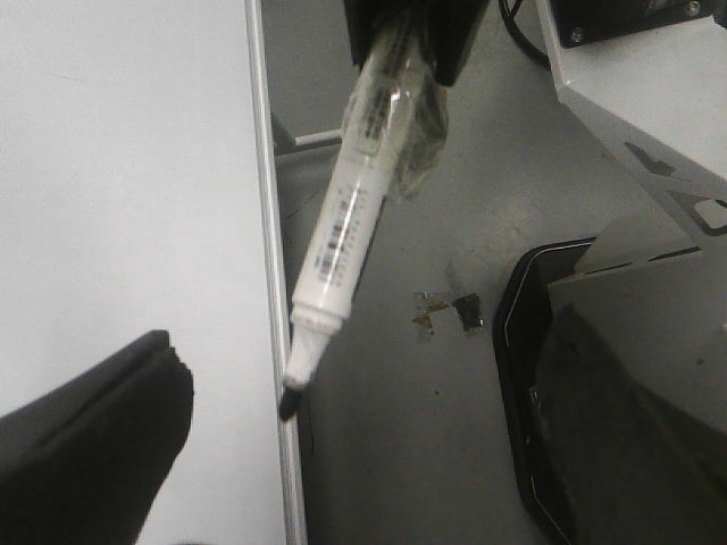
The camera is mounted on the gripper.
* **the point at [327, 457] observed depth:** 106.6 centimeters
* **depth at the point at [155, 368]:** 9.1 centimeters
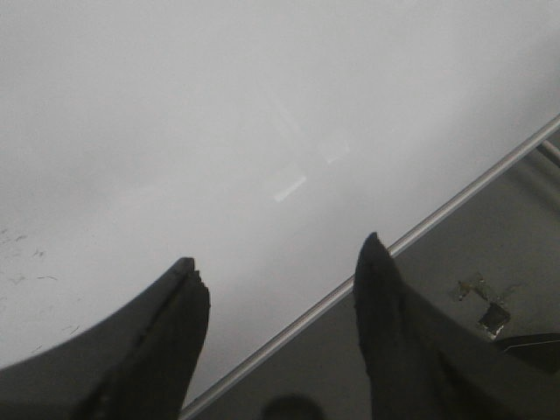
* **the point at [474, 14] observed depth:** 38.2 centimeters
* **depth at the point at [276, 170]:** 36.6 centimeters
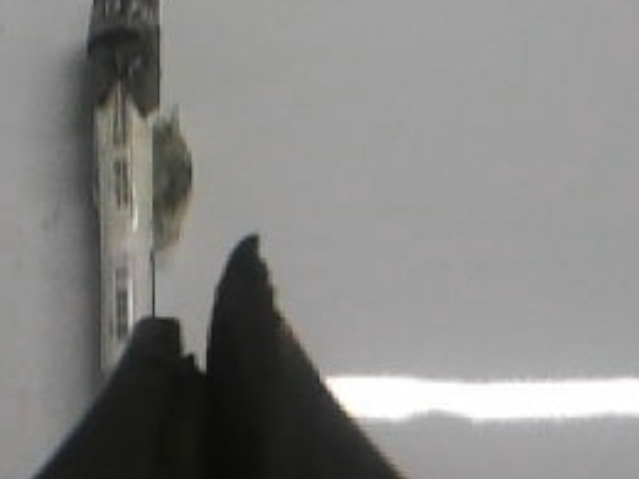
* **the point at [625, 30] observed depth:** 37.6 centimeters
* **depth at the point at [482, 354]:** 35.7 centimeters
